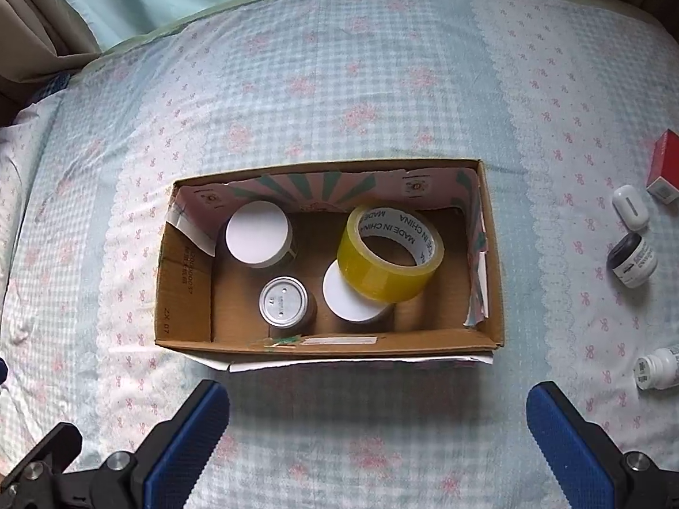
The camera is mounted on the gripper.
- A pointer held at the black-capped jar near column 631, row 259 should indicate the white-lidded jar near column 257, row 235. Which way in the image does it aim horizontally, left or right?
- Left
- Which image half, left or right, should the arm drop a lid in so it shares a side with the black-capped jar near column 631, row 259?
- Right
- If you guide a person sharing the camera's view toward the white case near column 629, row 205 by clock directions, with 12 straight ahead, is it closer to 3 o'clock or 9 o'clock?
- 3 o'clock
